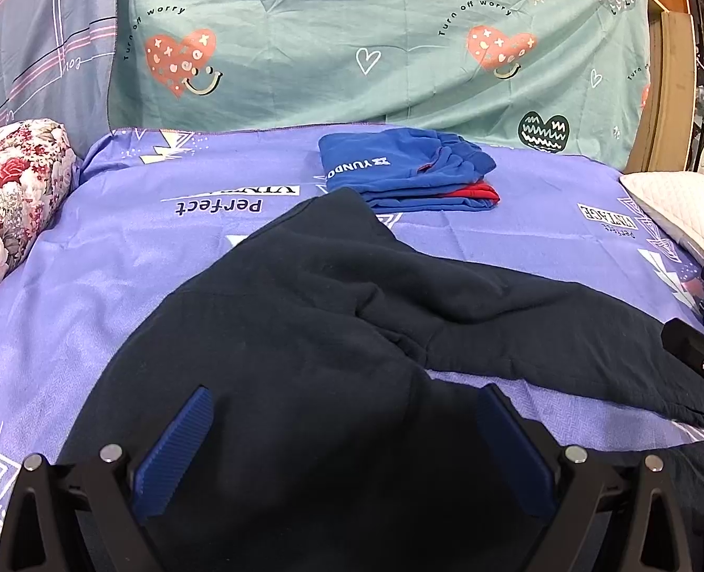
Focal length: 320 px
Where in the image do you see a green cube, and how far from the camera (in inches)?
Green cube not visible
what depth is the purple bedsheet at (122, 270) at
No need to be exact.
11 inches
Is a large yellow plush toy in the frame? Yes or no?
No
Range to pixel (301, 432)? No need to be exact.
5 inches
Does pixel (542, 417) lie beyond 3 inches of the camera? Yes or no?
Yes
